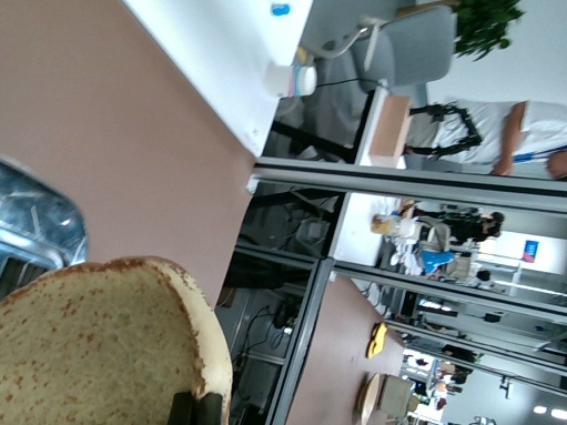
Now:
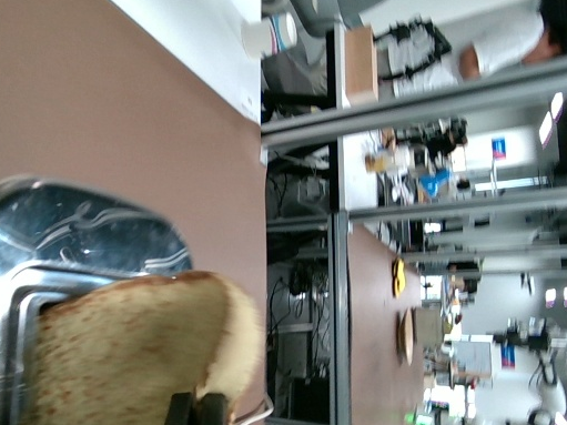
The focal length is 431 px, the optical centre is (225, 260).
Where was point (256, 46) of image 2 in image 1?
[277, 86]
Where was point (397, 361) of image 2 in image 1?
[351, 419]
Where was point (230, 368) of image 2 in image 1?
moved
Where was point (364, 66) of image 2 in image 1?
[393, 132]
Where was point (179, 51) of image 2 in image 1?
[190, 72]
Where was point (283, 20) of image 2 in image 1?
[304, 71]
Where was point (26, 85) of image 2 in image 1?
[29, 67]
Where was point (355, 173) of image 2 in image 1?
[356, 228]
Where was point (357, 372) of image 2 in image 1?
[299, 413]
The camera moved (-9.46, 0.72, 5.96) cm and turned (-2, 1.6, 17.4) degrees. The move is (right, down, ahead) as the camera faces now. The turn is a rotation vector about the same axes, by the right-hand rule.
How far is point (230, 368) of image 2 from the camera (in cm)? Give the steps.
Same point in image 1: it moved, so can't triangulate
Depth ~ 16.0 cm
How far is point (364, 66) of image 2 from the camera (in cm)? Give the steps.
Same point in image 1: (393, 132)
Lens distortion: small
With the camera's turn undone = (393, 132) rotated by (2, -1.6, -17.4) degrees = (333, 74)
Disparity in x = 333 - 364 = -31 px
Pixels from centre = 333 - 225 = 108 px
Depth = (focal length * move right - pixels from centre * move ahead) / disparity = (431 * (-9.46) - 108 * 5.96) / (-31) = (-4077.26 - 643.68) / (-31) = -4720.94 / (-31) = 152.3 cm
